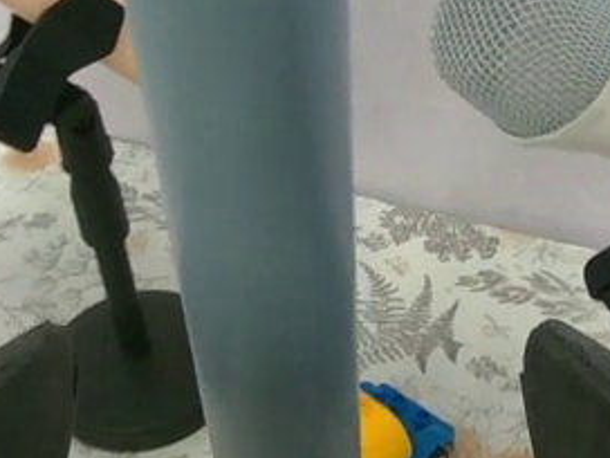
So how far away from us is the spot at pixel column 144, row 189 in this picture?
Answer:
Somewhere near 26.8 inches.
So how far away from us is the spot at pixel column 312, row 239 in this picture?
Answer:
Somewhere near 3.7 inches.
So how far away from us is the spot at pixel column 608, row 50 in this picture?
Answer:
Somewhere near 9.1 inches.
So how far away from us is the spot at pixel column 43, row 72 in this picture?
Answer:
Somewhere near 16.0 inches.
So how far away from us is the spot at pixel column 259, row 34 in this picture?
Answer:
Somewhere near 3.1 inches.
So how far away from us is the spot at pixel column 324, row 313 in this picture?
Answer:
Somewhere near 4.0 inches.
